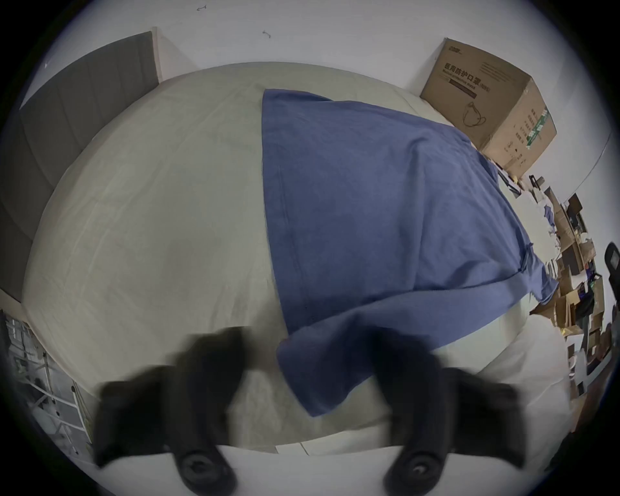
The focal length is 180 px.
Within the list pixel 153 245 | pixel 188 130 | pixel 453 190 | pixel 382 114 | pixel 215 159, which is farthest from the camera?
pixel 382 114

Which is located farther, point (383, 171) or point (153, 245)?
point (383, 171)

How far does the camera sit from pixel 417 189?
20.5cm

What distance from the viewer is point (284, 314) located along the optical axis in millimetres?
125

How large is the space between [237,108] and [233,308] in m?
0.335

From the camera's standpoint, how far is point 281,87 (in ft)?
1.065

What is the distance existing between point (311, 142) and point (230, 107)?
7.64 inches

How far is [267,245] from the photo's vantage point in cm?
14.5

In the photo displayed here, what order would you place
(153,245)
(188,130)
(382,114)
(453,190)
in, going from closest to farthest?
(153,245) → (188,130) → (453,190) → (382,114)

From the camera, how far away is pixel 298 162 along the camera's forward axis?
0.196 meters

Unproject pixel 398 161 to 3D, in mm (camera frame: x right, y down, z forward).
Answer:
(128, -128, 229)

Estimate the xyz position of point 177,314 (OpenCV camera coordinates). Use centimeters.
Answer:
(-9.8, 4.9, 10.7)

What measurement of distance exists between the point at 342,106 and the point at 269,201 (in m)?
0.285

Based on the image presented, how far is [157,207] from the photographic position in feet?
0.468

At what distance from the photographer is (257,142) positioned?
20.4cm

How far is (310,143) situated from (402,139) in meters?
0.181

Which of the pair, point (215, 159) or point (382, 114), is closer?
point (215, 159)

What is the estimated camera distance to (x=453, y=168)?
27.2 centimetres

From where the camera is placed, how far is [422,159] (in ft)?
0.806

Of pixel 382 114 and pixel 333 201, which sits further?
pixel 382 114

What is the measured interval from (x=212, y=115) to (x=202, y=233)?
10.00 inches

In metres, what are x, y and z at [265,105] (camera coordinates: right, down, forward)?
(-0.079, -0.252, 0.251)

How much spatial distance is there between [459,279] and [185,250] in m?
0.290
